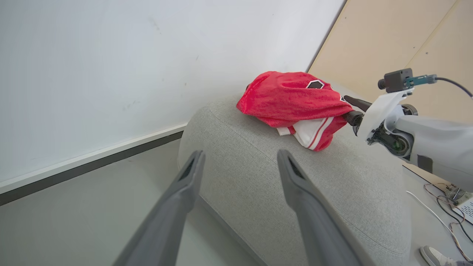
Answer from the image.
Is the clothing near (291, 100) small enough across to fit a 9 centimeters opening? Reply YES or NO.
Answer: NO.
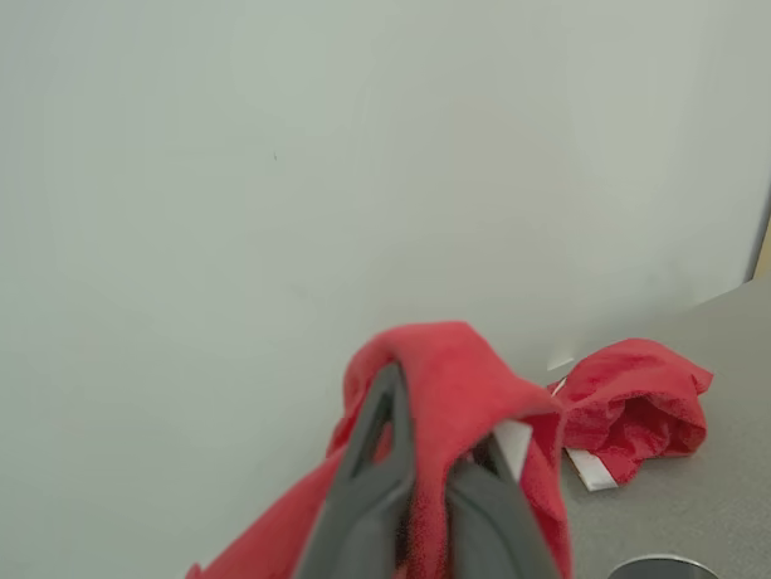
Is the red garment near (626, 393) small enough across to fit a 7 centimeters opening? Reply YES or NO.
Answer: NO.
